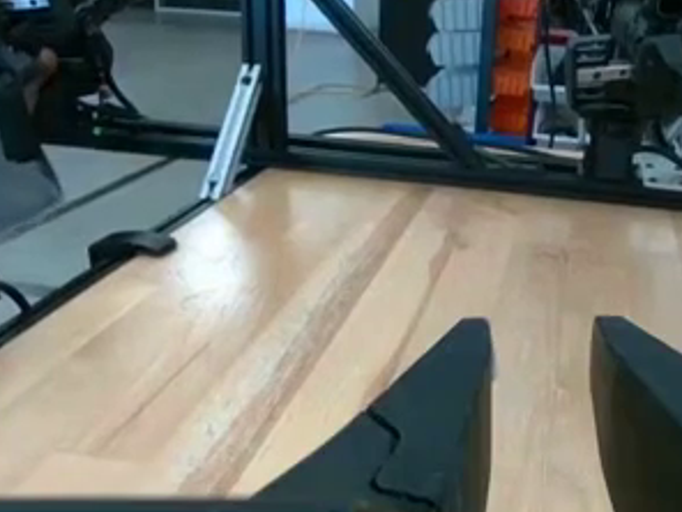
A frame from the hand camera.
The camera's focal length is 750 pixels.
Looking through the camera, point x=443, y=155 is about 78.6 centimetres away.
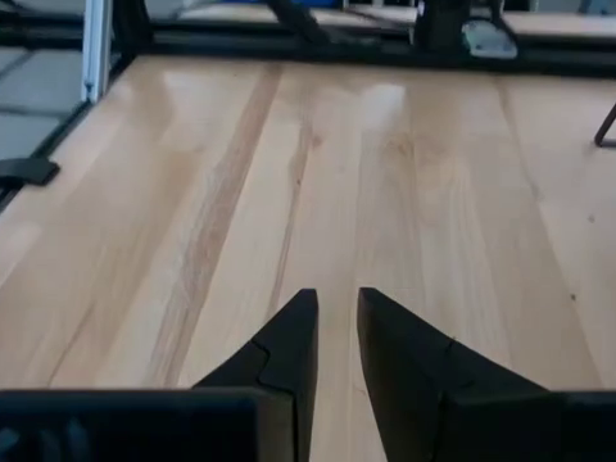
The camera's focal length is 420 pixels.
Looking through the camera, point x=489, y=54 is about 45.7 centimetres away.
